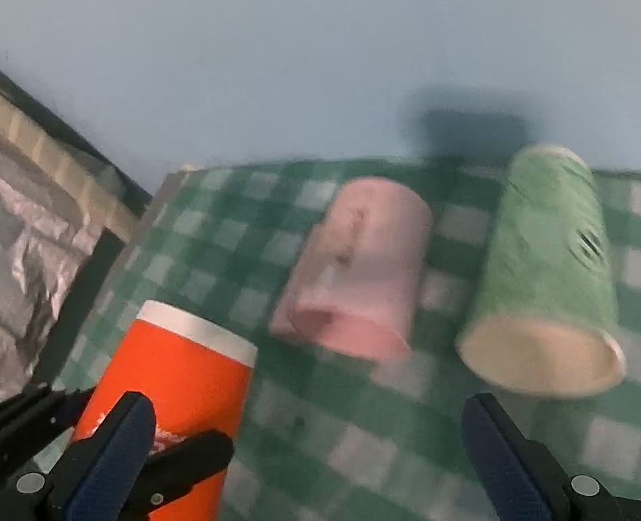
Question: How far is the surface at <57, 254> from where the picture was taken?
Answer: That's 53.8 centimetres.

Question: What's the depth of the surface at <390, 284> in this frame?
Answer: Approximately 22.2 centimetres.

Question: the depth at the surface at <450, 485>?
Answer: Maybe 20.2 centimetres.

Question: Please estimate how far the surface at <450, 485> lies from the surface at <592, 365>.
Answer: 10.3 centimetres or so.

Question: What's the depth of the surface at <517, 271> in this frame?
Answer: I'd say 17.6 centimetres.

